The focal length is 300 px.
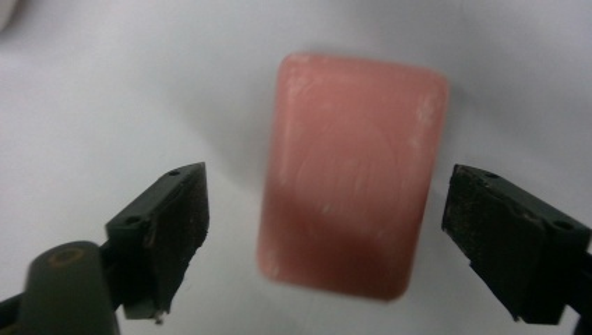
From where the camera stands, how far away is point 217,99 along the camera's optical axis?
124mm

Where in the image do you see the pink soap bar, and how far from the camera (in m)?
(352, 173), 0.093 m

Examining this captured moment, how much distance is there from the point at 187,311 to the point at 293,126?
0.107m

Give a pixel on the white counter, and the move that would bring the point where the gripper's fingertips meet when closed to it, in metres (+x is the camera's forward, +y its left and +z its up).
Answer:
(105, 84), offset (0.015, 0.089, 0.041)

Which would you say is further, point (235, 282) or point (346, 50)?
point (235, 282)

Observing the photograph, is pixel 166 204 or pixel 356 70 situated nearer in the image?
pixel 166 204

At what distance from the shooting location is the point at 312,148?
0.308 feet

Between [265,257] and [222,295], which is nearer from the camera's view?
[265,257]

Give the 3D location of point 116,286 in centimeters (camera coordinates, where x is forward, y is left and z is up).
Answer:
(6.1, 3.6, -2.4)

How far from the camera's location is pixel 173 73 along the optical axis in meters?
0.124

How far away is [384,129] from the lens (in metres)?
0.090

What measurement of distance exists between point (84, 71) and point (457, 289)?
18.3 centimetres

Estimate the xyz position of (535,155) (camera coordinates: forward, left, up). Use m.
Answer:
(0.117, -0.093, 0.004)

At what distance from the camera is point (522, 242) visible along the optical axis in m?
0.067

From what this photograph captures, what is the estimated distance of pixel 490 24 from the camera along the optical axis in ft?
0.362

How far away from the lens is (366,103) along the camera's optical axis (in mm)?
89

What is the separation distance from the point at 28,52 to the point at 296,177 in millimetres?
128

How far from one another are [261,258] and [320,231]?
23mm

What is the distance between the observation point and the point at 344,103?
0.296 feet
